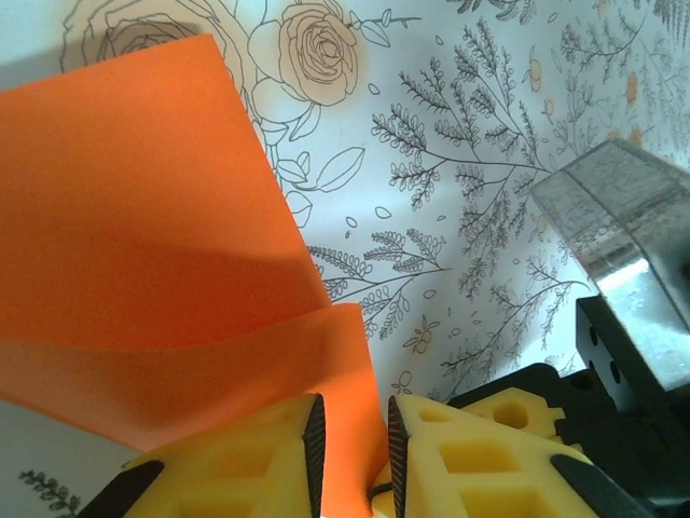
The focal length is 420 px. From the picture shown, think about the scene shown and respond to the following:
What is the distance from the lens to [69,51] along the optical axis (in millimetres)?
77

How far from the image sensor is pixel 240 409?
3.89 inches

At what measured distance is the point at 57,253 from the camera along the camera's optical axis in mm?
74

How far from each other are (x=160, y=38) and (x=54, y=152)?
0.03 m

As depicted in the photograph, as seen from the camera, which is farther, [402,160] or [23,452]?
[402,160]

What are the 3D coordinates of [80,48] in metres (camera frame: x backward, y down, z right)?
(-0.078, -0.040, -0.050)

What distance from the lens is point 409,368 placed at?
5.76 inches

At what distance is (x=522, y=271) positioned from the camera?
192 mm

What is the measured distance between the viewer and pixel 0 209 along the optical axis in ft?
0.23

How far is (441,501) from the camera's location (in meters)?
0.06

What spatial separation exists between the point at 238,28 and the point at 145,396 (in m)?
0.09

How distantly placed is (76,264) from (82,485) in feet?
0.15

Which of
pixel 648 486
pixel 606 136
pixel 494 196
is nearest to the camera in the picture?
pixel 648 486

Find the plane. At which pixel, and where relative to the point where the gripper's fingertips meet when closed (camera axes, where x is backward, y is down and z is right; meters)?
(151, 216), offset (0.009, -0.043, -0.042)

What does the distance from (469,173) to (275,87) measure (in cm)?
8.6

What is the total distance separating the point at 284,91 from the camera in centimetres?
10.6

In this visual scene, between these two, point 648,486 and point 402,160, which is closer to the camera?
point 648,486

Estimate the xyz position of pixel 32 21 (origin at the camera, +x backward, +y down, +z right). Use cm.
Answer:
(-7.3, -4.2, -5.5)
